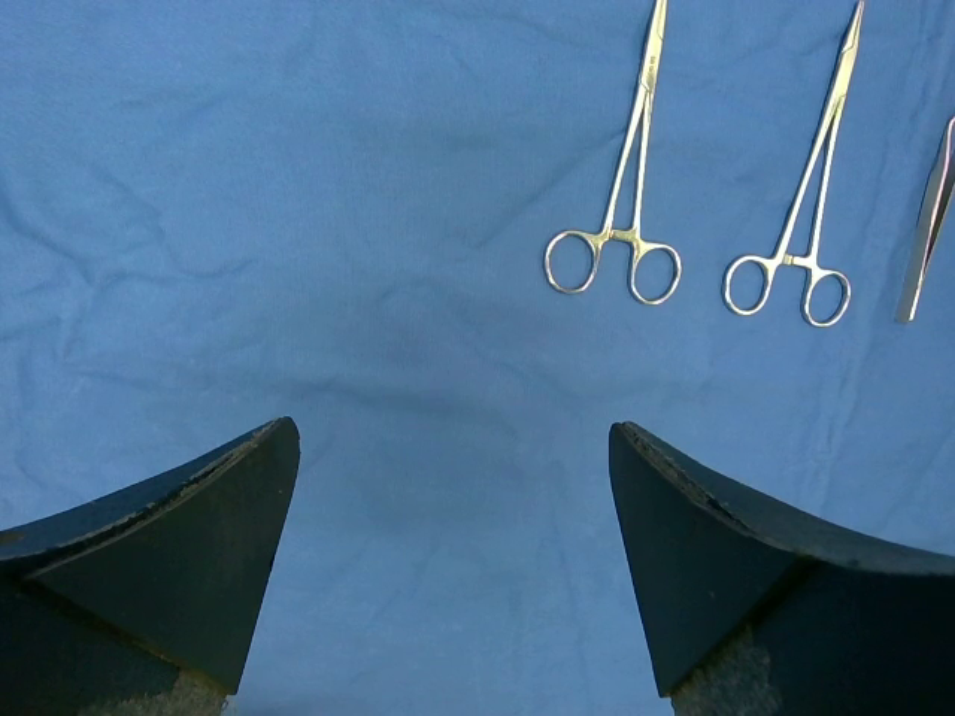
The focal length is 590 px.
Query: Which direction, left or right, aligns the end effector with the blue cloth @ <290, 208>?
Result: Left
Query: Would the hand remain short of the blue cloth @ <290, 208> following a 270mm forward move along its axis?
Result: No
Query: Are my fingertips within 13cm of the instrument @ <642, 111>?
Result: No
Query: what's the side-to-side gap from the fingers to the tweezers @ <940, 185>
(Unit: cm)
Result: 25.4cm to the right
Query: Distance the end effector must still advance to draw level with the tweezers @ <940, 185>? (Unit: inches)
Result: ~7.7in
